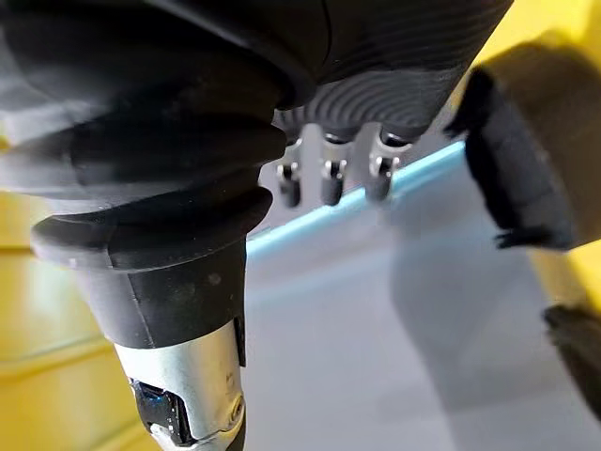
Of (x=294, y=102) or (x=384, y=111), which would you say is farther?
(x=384, y=111)

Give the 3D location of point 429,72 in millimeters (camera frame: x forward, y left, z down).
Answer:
(83, -40, -48)

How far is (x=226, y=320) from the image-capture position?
3.45 inches

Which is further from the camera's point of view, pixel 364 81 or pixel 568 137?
pixel 568 137

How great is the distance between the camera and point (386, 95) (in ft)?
0.30

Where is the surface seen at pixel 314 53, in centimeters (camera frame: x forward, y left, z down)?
(6.3, -0.5, -4.1)

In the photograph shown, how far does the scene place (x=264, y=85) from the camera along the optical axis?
0.06 meters

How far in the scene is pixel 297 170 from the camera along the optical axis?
17.0cm

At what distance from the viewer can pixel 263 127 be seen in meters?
0.07

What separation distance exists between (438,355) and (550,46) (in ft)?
1.65

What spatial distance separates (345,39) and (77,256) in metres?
0.08

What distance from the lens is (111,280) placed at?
6.7 cm

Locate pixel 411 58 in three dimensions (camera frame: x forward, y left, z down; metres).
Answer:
(0.077, -0.032, -0.049)

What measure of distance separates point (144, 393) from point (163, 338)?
0.082ft

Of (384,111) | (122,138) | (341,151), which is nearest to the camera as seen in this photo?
(122,138)

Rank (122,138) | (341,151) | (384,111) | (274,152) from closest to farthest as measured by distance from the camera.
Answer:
1. (122,138)
2. (274,152)
3. (384,111)
4. (341,151)

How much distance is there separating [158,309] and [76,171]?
39 mm

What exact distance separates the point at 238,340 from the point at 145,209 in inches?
2.28

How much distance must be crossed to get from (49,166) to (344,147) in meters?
0.14

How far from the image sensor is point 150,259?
60mm

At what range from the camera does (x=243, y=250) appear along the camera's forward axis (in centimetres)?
8.3

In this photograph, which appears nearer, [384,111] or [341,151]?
[384,111]

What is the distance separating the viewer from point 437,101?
9.6cm
